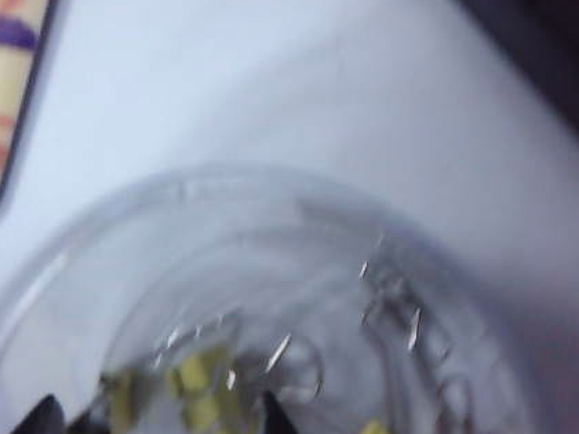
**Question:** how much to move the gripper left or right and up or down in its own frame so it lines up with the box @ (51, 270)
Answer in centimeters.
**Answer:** It's 4cm left and 4cm down.

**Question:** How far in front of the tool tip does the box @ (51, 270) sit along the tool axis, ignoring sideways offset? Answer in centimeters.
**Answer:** 7cm in the pointing direction.

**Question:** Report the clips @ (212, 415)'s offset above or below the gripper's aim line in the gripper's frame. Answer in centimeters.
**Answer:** Shift 5cm down.

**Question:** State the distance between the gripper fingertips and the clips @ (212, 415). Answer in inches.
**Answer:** approx 2in

